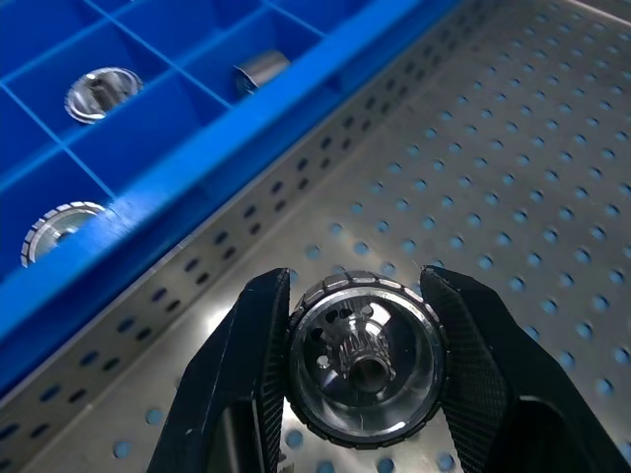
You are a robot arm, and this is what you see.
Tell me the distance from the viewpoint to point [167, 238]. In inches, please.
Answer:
~6.7 inches.
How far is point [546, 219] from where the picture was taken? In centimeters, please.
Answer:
~22.5 centimeters.
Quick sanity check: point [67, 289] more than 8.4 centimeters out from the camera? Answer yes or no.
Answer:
Yes.
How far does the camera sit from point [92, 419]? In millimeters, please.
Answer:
~183 millimeters.
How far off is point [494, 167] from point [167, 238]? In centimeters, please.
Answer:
~19.6 centimeters.
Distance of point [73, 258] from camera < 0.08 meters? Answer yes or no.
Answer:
No.
